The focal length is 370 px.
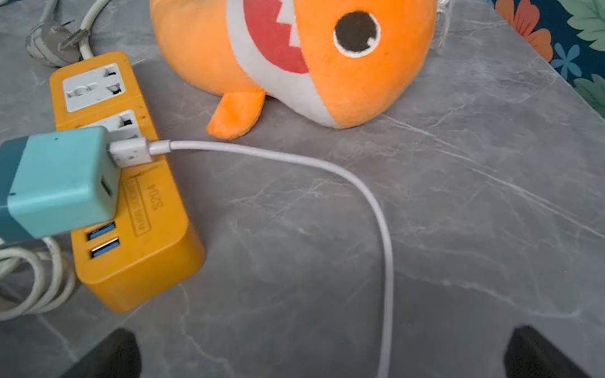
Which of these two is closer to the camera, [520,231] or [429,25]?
[429,25]

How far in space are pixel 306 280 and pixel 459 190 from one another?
0.338ft

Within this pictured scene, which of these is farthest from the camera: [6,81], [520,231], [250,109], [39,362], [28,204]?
[6,81]

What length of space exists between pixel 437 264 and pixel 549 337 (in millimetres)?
54

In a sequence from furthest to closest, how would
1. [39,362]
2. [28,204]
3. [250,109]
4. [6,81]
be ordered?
[6,81], [250,109], [39,362], [28,204]

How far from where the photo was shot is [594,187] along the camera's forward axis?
0.726ft

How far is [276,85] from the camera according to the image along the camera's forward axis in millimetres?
204

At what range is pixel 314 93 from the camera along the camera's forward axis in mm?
194

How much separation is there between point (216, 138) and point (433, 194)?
0.137 m

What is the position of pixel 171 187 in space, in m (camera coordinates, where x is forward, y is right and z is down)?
(0.189, -0.065, -0.002)

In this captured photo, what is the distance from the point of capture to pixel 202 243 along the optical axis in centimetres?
20.5

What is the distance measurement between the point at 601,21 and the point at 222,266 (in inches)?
13.53

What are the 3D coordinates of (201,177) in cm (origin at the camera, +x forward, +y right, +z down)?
(22.7, -6.0, -0.8)

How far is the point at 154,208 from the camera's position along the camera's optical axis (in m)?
0.183

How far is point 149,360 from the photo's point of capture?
0.178 meters

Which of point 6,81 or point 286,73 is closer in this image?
point 286,73

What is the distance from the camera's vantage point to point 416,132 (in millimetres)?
246

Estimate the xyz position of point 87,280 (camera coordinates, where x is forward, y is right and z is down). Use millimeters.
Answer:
(167, -91, 35)

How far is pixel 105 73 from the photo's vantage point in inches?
9.41

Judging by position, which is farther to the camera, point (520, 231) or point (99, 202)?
point (520, 231)

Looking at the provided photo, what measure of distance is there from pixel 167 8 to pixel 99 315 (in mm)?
182

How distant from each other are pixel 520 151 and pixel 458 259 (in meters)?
0.091

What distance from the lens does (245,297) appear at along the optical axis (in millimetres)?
190
